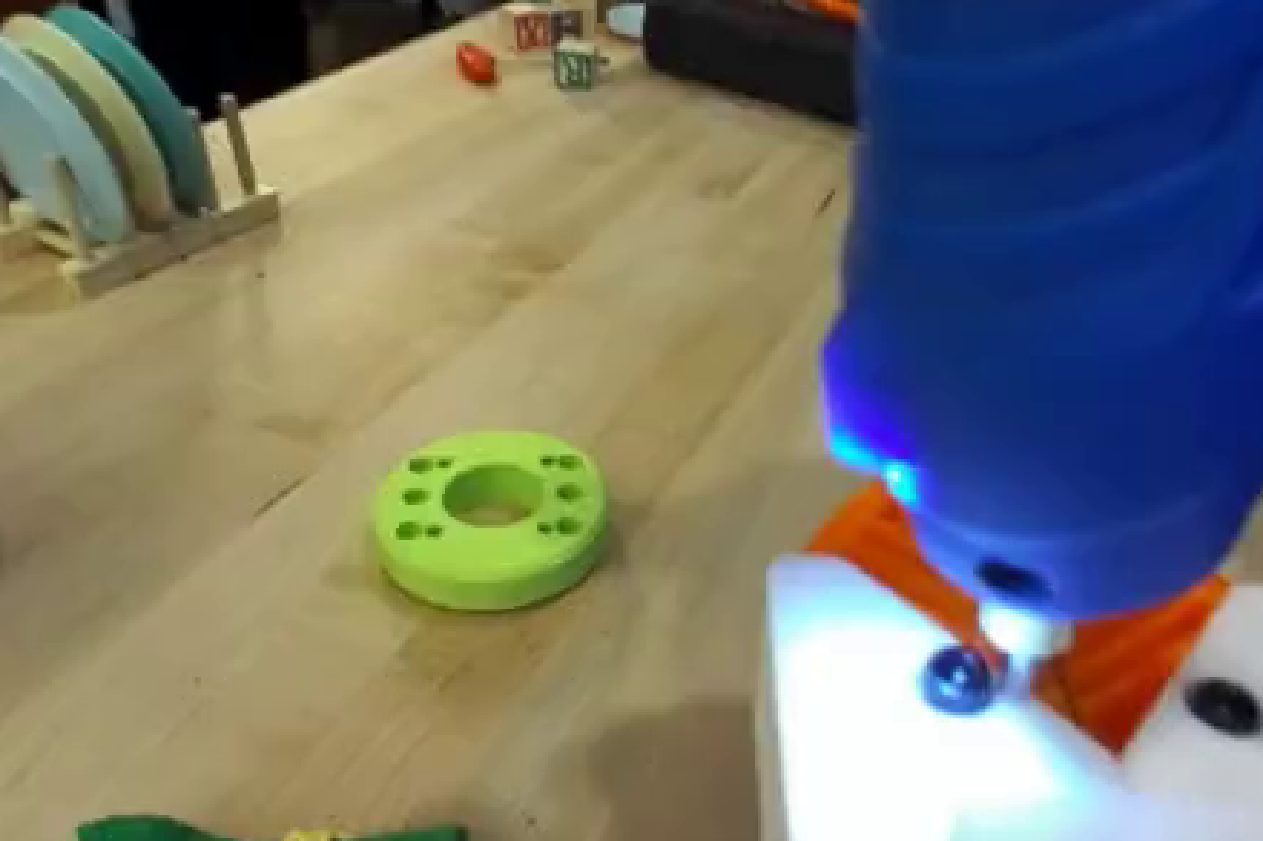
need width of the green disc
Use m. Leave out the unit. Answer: 0.085
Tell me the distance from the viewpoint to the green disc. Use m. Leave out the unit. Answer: 0.413
